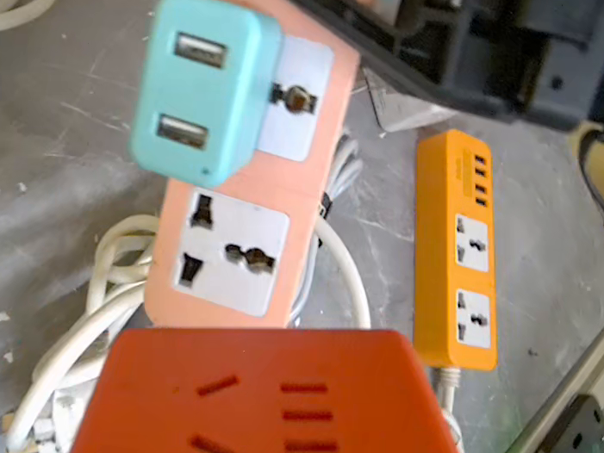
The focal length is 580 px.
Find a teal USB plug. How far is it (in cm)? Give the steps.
Position in the image: (216, 44)
Edge pixels: (142, 78), (268, 104)
Size in pixels = sqrt((268 - 142)^2 + (104 - 78)^2) = 129 px
Actual size: about 3.3 cm
Distance from the camera = focal length * actual size / size in pixels = 580 * 3.3 / 129 = 14.8 cm
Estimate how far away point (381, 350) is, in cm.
9.8
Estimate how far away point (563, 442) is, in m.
0.446
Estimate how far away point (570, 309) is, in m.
0.508
